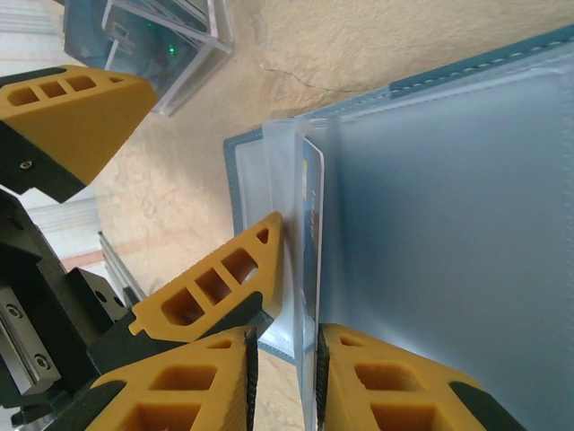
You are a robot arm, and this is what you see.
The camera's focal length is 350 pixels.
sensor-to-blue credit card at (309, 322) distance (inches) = 4
